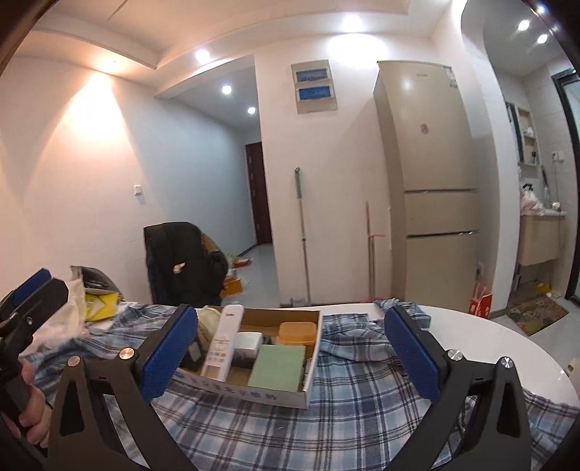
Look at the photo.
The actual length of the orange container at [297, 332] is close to 5.9 centimeters.
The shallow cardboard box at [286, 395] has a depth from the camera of 21.3 centimeters.
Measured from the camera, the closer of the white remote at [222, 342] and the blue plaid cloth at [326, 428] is the blue plaid cloth.
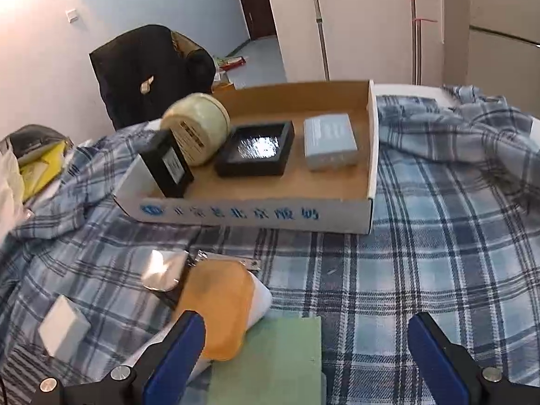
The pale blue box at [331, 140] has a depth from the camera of 25.1 centimeters.
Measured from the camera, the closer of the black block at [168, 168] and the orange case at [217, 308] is the orange case.
